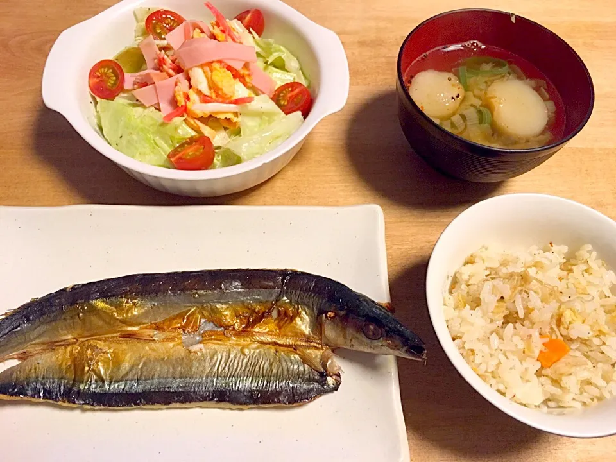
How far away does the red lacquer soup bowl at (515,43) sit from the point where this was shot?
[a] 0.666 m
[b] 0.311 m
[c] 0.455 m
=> c
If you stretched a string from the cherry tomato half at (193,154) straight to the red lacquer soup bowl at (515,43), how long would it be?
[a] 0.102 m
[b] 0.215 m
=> b
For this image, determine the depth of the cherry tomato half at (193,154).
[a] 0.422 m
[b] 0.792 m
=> a
